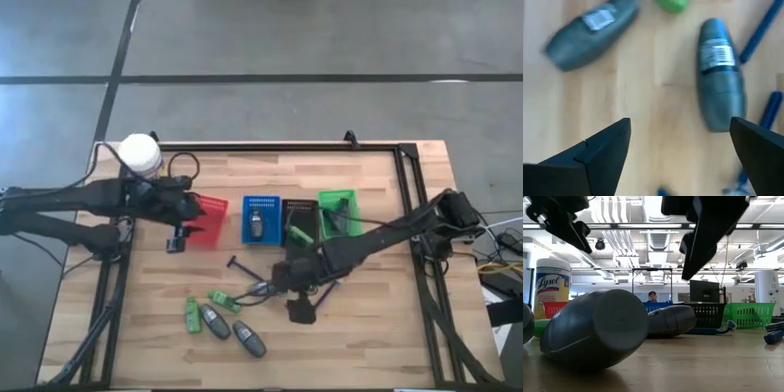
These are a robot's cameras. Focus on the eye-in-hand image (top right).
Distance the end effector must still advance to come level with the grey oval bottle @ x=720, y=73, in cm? About 5.6 cm
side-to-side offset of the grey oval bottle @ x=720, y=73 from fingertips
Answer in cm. Right 3.5 cm
